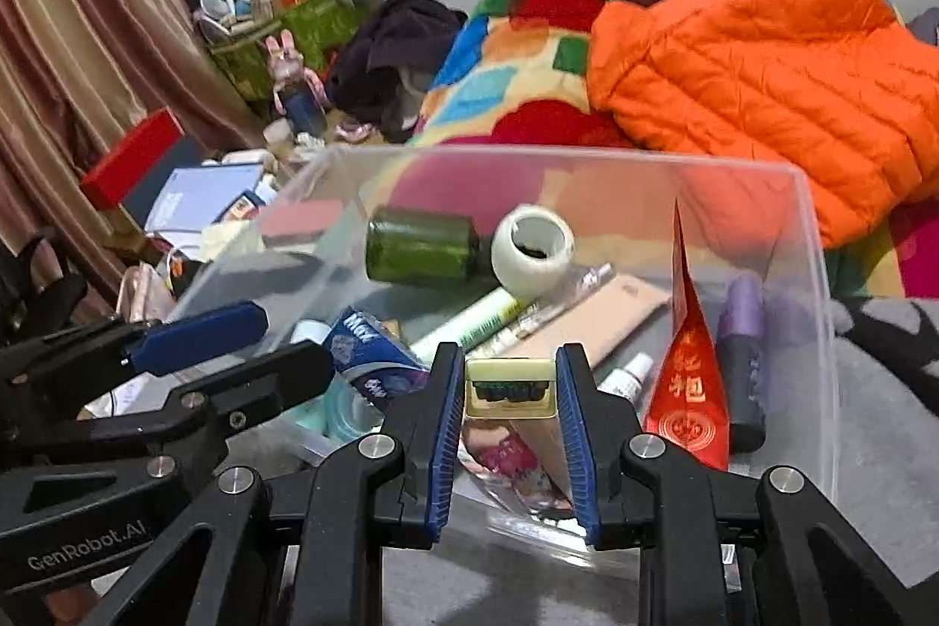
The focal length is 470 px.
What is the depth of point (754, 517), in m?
0.062
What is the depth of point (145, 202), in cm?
84.7
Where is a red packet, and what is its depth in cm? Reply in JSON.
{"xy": [686, 411], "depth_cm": 12.4}
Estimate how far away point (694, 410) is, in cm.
12.3
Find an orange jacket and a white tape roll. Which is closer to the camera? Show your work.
Orange jacket: at (807, 73), depth ≈ 35.9 cm
White tape roll: at (532, 243), depth ≈ 22.5 cm
Compare the depths: 22.5 < 35.9
Closer: white tape roll
